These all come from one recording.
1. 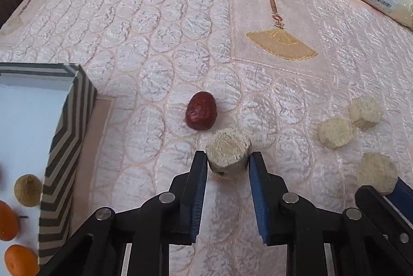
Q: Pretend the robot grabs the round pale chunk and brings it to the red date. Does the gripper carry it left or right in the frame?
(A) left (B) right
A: A
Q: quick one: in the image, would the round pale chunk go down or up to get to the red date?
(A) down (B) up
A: B
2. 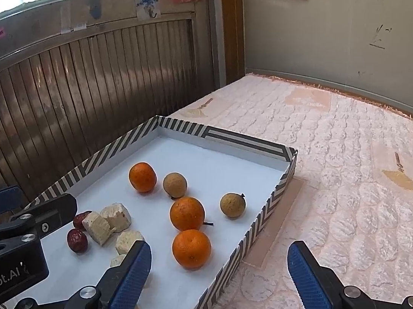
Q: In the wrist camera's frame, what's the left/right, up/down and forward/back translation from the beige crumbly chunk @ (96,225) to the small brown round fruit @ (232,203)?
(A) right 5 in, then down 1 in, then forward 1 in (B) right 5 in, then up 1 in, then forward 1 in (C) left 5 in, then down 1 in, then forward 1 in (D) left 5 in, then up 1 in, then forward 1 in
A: B
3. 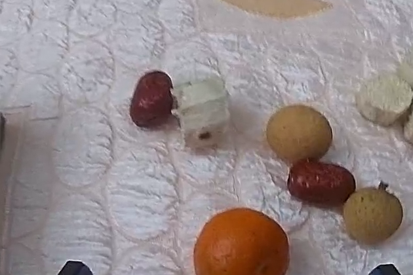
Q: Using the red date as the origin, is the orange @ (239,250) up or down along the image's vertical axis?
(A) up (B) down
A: B
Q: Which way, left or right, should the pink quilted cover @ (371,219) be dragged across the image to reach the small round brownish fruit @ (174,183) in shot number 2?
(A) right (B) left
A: B
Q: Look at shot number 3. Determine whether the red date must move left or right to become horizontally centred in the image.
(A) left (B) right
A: A
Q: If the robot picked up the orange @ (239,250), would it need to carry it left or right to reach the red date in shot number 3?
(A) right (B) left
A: A
